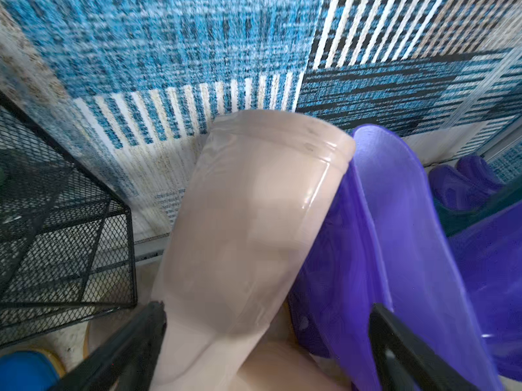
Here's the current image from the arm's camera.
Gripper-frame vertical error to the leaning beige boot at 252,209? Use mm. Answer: up: 24
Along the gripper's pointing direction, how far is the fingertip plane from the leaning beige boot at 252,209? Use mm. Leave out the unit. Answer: 41
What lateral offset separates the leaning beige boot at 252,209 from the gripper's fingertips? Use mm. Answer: left: 8
